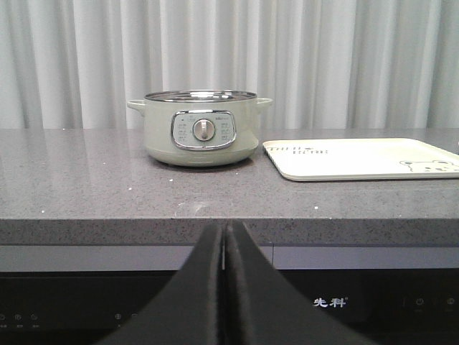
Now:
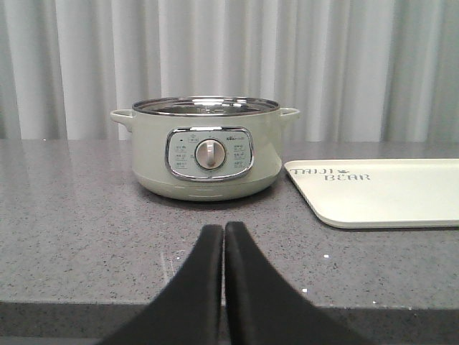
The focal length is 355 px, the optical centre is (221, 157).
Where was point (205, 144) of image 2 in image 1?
[200, 122]
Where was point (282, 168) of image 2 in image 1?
[261, 145]
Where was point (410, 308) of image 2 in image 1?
[330, 218]
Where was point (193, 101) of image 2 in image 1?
[191, 94]
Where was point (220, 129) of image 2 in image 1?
[211, 111]
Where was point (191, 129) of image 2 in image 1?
[189, 112]
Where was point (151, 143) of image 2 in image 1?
[160, 123]
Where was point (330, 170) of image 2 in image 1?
[299, 147]
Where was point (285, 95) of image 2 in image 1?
[267, 90]
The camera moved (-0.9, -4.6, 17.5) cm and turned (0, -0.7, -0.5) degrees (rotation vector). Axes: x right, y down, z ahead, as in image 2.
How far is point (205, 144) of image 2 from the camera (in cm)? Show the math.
Match in image 1: (200, 122)
Lens distortion: small
Without the rotation = (200, 122) rotated by (0, 0.7, 0.5) degrees = (205, 122)
Parallax in y = 122 - 144 = -22 px
Pixels from centre = 122 - 157 = -35 px
Depth = (focal length * move down - pixels from centre * move ahead) / parallax = (355 * (-4.6) - (-35) * 17.5) / (-22) = (-1633 - (-612.5)) / (-22) = -1020.5 / (-22) = 46.4 cm
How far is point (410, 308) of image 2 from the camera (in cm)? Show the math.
Match in image 1: (330, 218)
Lens distortion: small
Without the rotation = (330, 218) rotated by (0, 0.7, 0.5) degrees = (334, 219)
Parallax in y = 219 - 308 = -89 px
Pixels from centre = 219 - 157 = 62 px
Depth = (focal length * move down - pixels from centre * move ahead) / parallax = (355 * (-4.6) - 62 * 17.5) / (-89) = (-1633 - 1085) / (-89) = -2718 / (-89) = 30.5 cm
